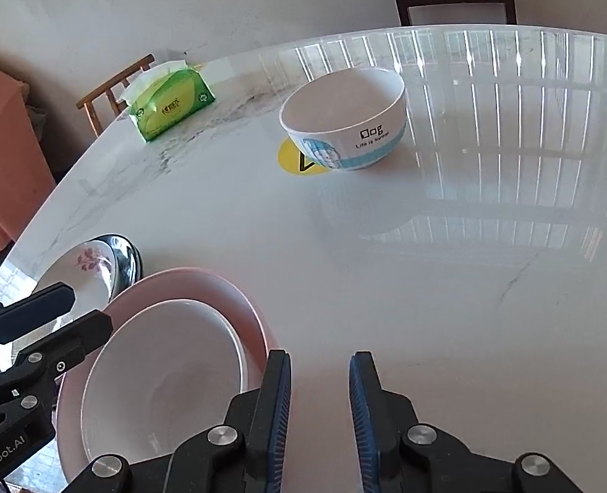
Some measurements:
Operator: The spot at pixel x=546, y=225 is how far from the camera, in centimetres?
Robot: 23.2
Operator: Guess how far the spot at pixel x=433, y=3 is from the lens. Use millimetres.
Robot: 879
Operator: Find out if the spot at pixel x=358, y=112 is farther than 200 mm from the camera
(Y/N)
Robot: Y
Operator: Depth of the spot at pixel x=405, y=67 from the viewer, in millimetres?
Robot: 438
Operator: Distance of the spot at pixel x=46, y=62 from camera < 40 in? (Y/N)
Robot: N
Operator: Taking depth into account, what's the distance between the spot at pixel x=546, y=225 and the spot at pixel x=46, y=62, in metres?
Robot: 2.353
